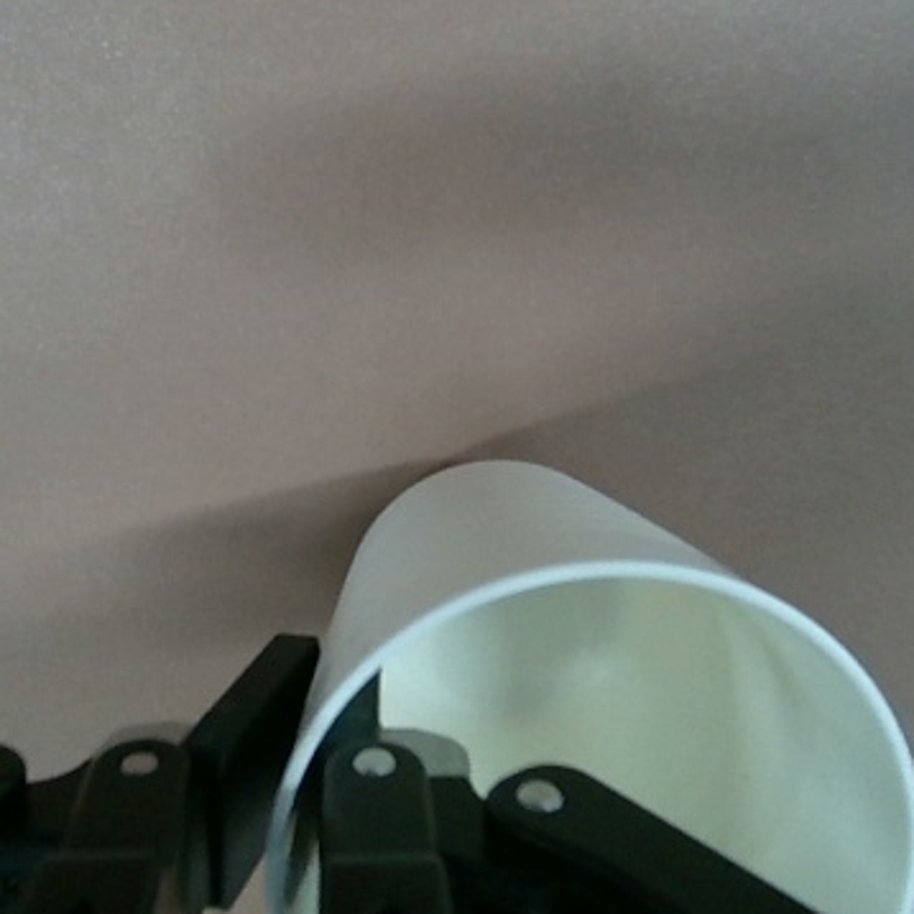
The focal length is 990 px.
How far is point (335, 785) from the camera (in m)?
0.115
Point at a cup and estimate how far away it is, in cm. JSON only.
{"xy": [532, 621], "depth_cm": 20.7}
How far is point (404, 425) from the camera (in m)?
0.203
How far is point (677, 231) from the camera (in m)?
0.198
